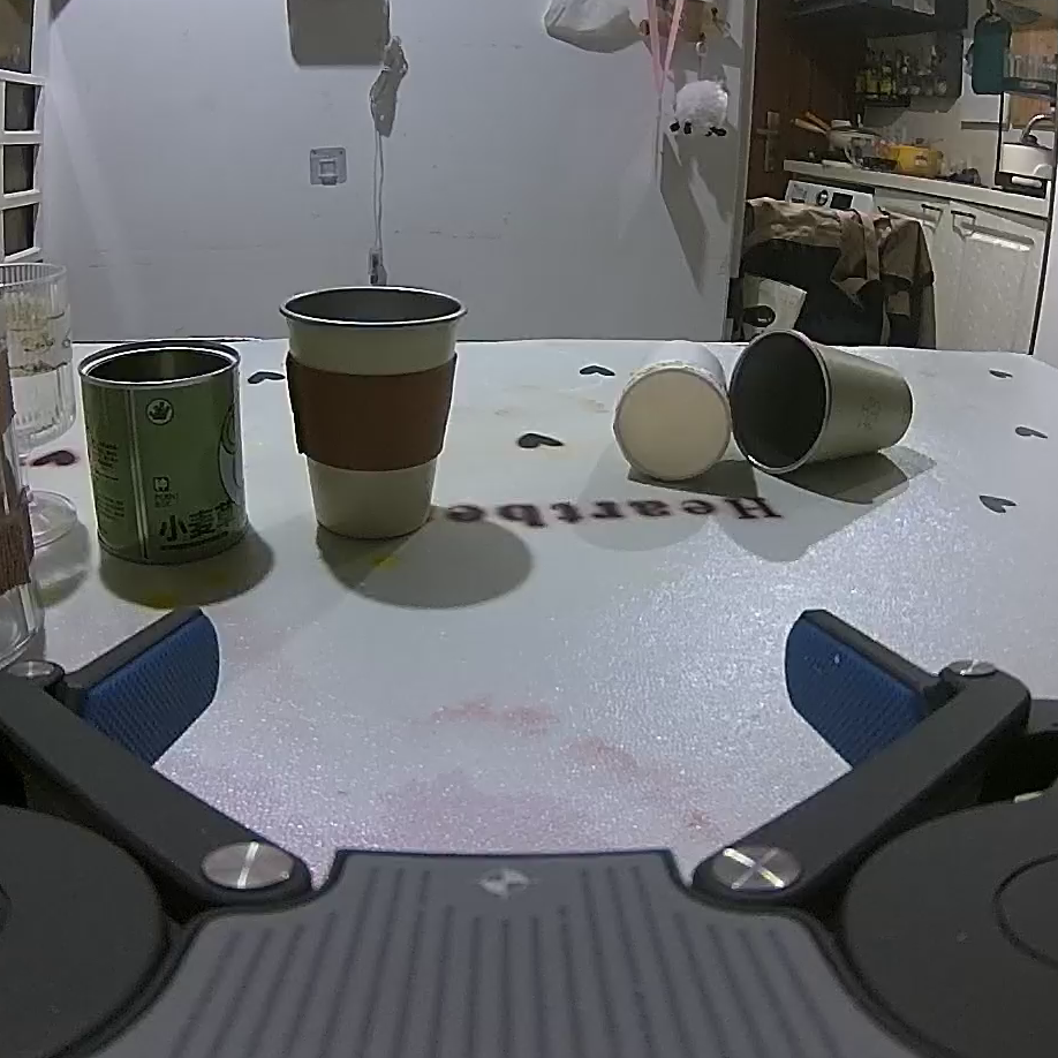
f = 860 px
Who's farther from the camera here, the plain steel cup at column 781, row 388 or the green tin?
the plain steel cup

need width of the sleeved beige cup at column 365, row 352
7.0 cm

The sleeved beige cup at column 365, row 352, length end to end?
12.1 cm

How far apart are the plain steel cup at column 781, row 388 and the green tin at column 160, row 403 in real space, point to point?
35.6 cm

